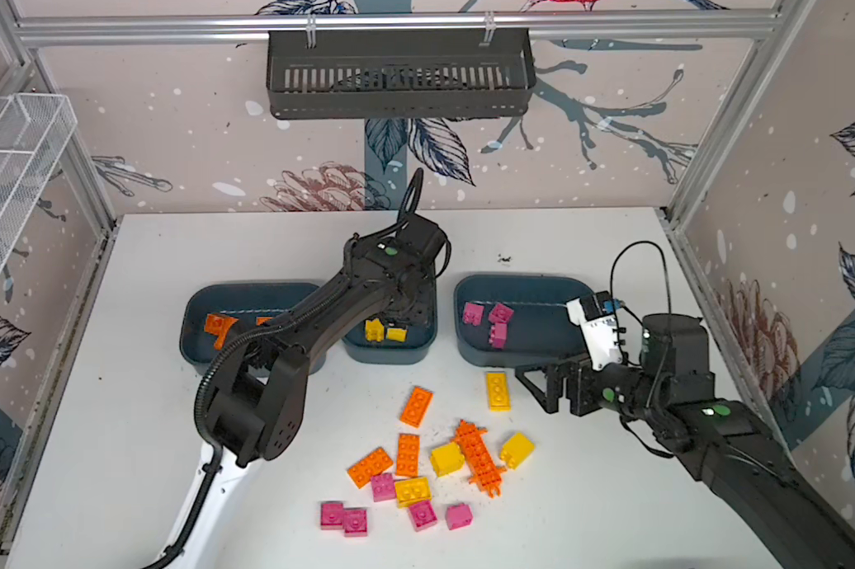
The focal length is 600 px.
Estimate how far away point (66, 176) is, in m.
1.164
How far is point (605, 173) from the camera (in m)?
1.231
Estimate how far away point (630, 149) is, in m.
1.182
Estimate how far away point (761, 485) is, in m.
0.521
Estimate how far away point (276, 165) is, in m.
1.203
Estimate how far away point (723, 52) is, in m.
1.019
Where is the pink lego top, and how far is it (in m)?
(501, 315), 1.061 m
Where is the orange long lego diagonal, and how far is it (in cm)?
(377, 462), 89.9 cm
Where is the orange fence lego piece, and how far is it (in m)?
(484, 467), 0.884 m
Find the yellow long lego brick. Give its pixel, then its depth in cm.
(498, 385), 98.4 cm
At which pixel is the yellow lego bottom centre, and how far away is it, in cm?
(415, 491), 87.2 cm
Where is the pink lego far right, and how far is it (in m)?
(459, 515), 0.844 m
